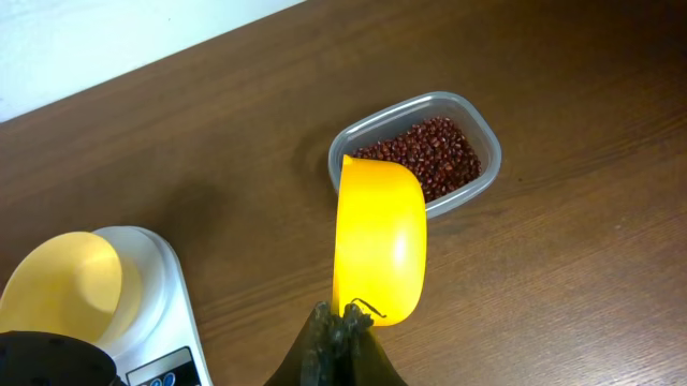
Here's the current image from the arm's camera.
> Find the distance between the spot at pixel (31, 268) and the camera. Answer in a sentence.
As far as I can tell, the spot at pixel (31, 268) is 33.4 centimetres from the camera.
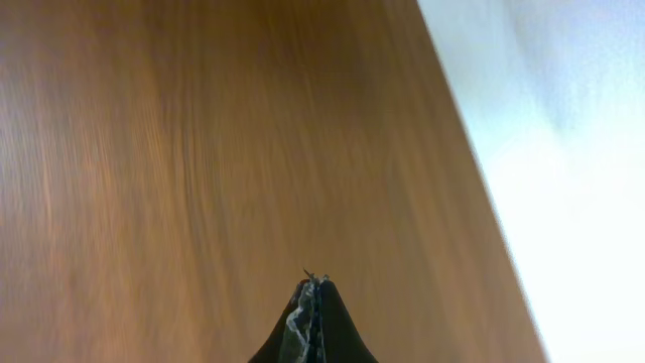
> Find the distance between the spot at pixel (92, 305) and the camera. Answer in a sentence.
As far as I can tell, the spot at pixel (92, 305) is 26.9 centimetres from the camera.
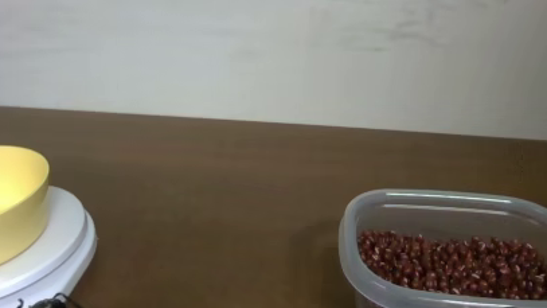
> Find the distance between the spot at pixel (367, 237) and the camera. Answer in a sentence.
As far as I can tell, the spot at pixel (367, 237) is 32.1 centimetres from the camera.
